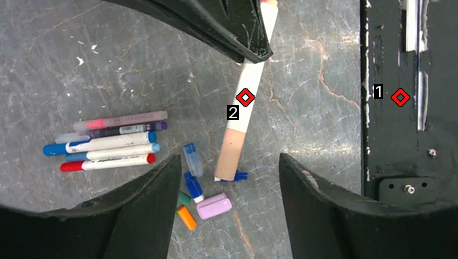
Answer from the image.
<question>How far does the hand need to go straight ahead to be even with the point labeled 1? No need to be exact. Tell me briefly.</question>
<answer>About 13 cm.</answer>
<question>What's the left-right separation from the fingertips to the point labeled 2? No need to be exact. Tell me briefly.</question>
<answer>Roughly 1 cm to the right for the point labeled 2.</answer>
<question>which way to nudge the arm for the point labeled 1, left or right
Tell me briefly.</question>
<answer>That's right.</answer>
